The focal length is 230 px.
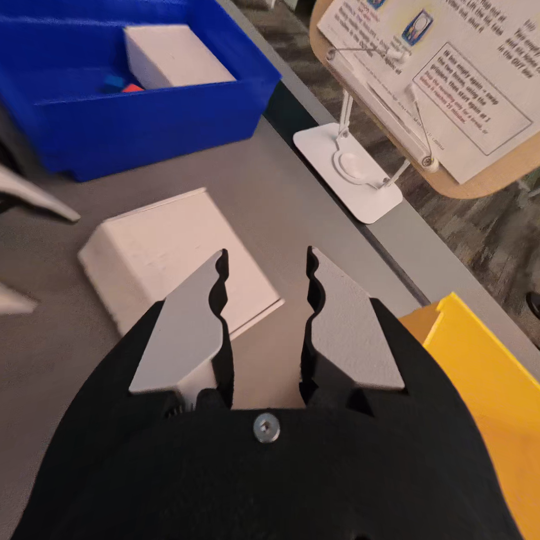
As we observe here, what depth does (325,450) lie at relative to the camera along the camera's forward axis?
1.83 inches

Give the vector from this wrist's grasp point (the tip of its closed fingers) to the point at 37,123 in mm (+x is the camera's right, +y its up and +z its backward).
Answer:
(-189, 107, -33)

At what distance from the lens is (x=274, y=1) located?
7.798 ft

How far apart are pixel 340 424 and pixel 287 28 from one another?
340.9 cm

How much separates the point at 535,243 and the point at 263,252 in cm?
326.8

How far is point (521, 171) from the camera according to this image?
9.75 inches

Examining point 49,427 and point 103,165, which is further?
point 103,165

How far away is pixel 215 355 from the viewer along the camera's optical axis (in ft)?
0.230

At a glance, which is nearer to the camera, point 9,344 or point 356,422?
point 356,422

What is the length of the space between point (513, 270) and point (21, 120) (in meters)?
2.832

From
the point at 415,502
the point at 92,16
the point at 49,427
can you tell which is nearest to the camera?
the point at 415,502

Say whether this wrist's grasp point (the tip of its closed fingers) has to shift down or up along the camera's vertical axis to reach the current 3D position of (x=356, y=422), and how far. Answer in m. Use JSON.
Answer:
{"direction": "down", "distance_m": 0.047}

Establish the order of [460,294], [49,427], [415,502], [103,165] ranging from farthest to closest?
[460,294] > [103,165] > [49,427] > [415,502]

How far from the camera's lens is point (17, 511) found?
162mm

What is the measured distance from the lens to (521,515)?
0.228m

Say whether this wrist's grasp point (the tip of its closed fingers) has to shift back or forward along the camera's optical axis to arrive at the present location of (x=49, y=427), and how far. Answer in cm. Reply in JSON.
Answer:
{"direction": "forward", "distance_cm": 2.9}

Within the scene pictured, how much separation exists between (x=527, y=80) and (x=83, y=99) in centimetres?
41.7

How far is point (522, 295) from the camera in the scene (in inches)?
70.48

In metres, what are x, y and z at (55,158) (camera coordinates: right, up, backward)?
(-0.209, 0.109, -0.221)

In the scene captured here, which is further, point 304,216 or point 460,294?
point 460,294

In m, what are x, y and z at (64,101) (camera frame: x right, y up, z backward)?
(-0.167, 0.137, -0.184)

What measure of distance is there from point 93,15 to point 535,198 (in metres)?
4.212

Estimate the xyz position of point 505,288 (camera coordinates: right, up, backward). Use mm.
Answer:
(1820, -140, -1753)

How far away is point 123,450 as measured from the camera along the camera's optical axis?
0.154 ft

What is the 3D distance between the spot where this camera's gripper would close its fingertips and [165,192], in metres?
0.218

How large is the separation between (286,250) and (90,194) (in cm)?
24.9

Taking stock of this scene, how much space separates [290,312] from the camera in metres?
0.293
